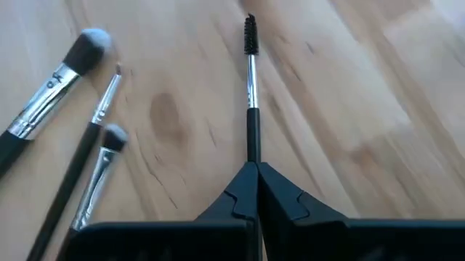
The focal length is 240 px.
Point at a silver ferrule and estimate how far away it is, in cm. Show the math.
Position in the image: (42, 105)
Edges: (17, 136), (71, 69)
Size in pixels = √((71 − 17)² + (136 − 69)²) = 86 px
Physical size ≈ 4.7 cm
Depth = focal length × physical size / size in pixels = 240 × 4.7 / 86 = 13.1 cm
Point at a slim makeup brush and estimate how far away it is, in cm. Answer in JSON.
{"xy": [84, 55], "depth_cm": 13.3}
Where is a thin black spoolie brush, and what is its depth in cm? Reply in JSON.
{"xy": [251, 35], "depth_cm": 12.9}
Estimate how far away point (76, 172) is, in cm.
12.7
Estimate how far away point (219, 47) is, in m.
0.134
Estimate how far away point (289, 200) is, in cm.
7.0
